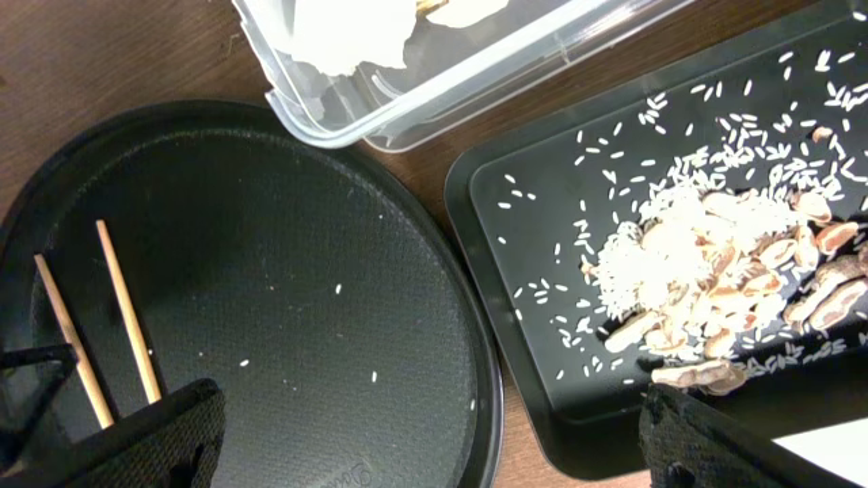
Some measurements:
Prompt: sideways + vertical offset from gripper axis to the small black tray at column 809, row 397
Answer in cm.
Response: The gripper should go 19.9 cm to the right and 9.9 cm down.

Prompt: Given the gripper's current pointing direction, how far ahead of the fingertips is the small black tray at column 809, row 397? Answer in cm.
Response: Close to 10.5 cm.

